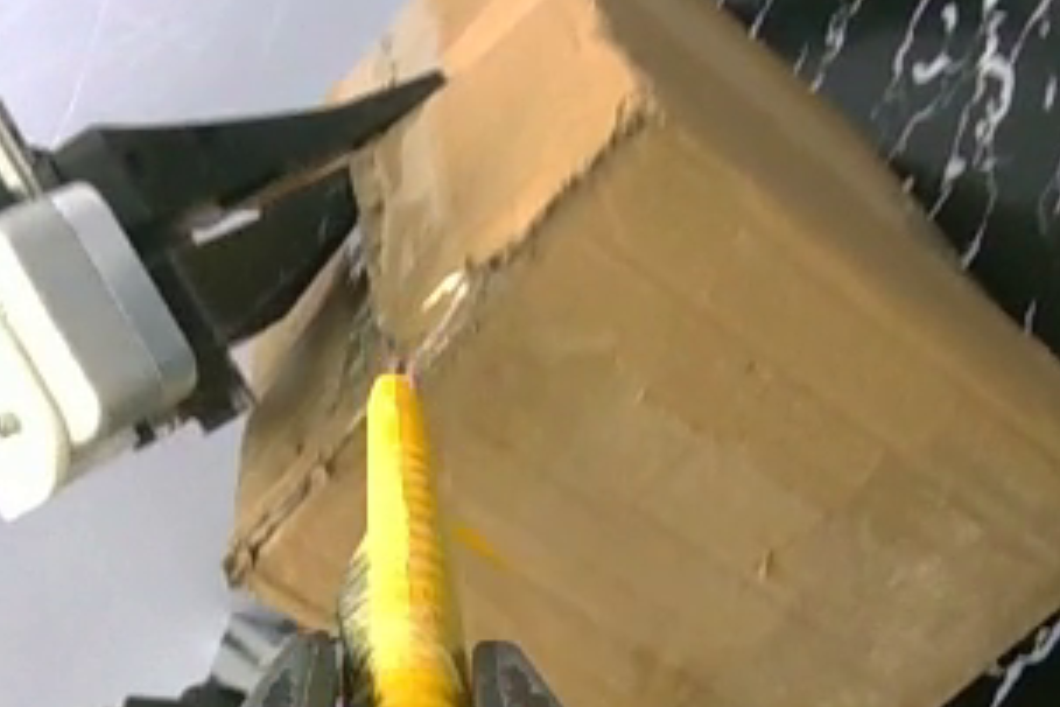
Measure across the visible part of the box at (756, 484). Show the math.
Physical size ≈ 19.6 cm
Edges: (365, 211), (999, 654)
Apparent size = √((999 − 365)² + (654 − 211)²) = 773 px
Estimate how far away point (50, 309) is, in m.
0.231
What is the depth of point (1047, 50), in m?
0.459
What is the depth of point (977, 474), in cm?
31.7
